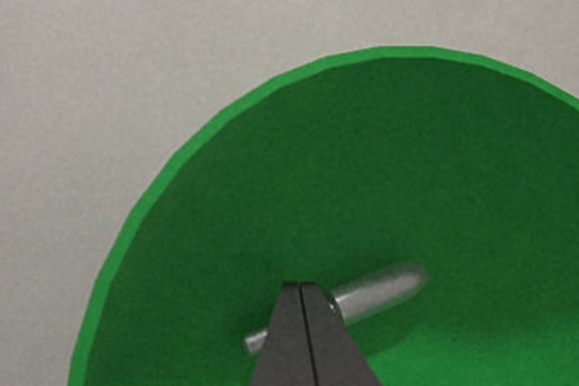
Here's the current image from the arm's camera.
Query: Going 3 cm along the direction the fingers point: short of the bowl at (x=447, y=184) still? (Y/N)
Result: N
Query: Which would be closer to the fingertips, the plug at (x=361, y=297) or the point at (x=131, y=50)?
Result: plug at (x=361, y=297)
Query: What depth does the camera see the point at (x=344, y=252) at (centimeters)?
Result: 18.3
Query: The bowl at (x=447, y=184) — how much sideways and how much up or down to line up (centimeters)?
Result: right: 4.8; up: 2.9
Query: So is the point at (x=344, y=252) left of the fingers, or right of them?
Result: right
